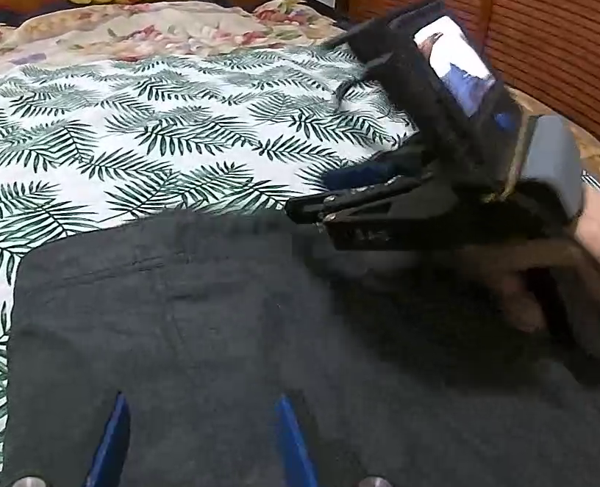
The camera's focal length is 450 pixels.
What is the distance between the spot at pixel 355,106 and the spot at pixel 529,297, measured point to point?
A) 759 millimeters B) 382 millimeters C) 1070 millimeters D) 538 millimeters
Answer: D
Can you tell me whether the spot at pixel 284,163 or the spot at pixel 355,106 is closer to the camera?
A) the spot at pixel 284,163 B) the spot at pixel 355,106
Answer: A
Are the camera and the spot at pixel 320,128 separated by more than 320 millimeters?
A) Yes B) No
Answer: A
